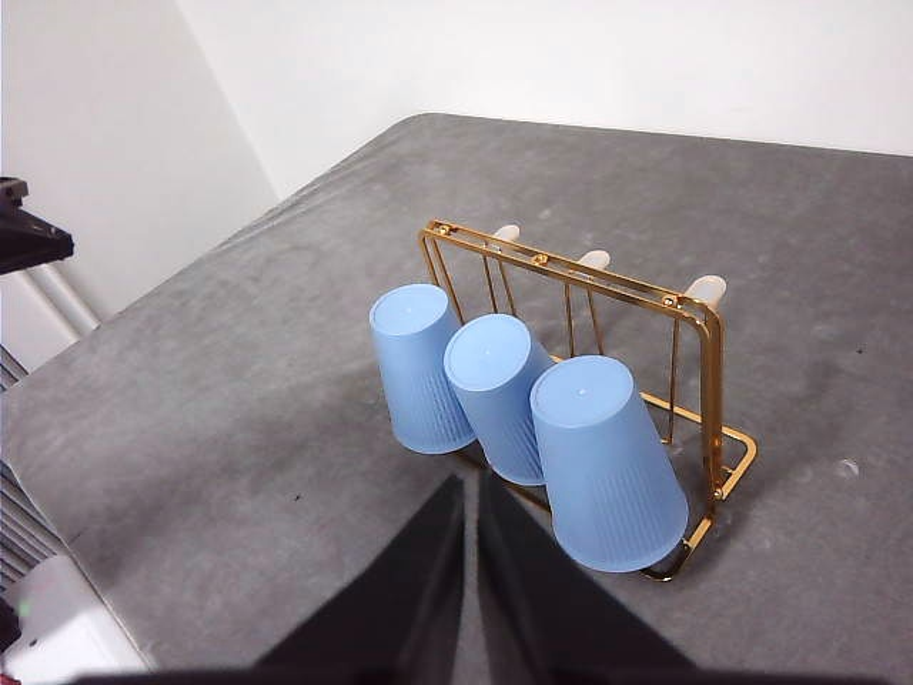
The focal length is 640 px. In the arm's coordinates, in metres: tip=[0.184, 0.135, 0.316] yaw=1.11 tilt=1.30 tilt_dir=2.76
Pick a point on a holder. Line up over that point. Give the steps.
Holder: pixel (682, 307)
Going straight down, the gripper lands: below the picture
Gap right in the picture ≈ 0.081 m
Gap up in the picture ≈ 0.199 m
Picture right, in the arm's axes = (cos(yaw), sin(yaw)) = (cos(1.11), sin(1.11)) = (0.445, 0.896)
Picture up, in the arm's axes = (-sin(yaw), cos(yaw)) = (-0.896, 0.445)
Move = gap right × picture right + gap up × picture up = 0.081 × (0.445, 0.896) + 0.199 × (-0.896, 0.445) = (-0.142, 0.161) m
Goal = tip + move = (0.184, 0.135) + (-0.142, 0.161) = (0.042, 0.296) m
Distance to move = √((-0.142)² + 0.161²) = 0.215 m
Lined up before moving (within 0.02 m)? 0.215 ≥ 0.02, so no
